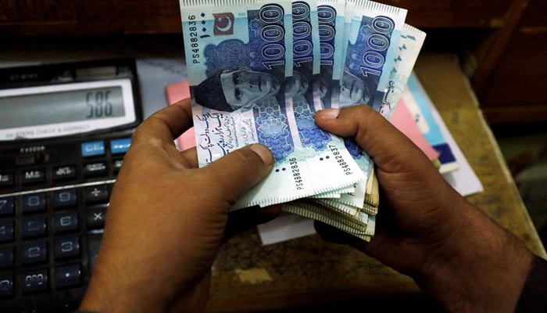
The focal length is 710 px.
Comparing the white paper at [464, 170] with the blue banknote at [401, 70], the object at greater depth is the white paper.
The z-distance from the camera to the pink paper at [176, 97] is 21 inches.
The actual distance between the blue banknote at [401, 70] and the pink paper at [176, 97] is close to 7 inches.
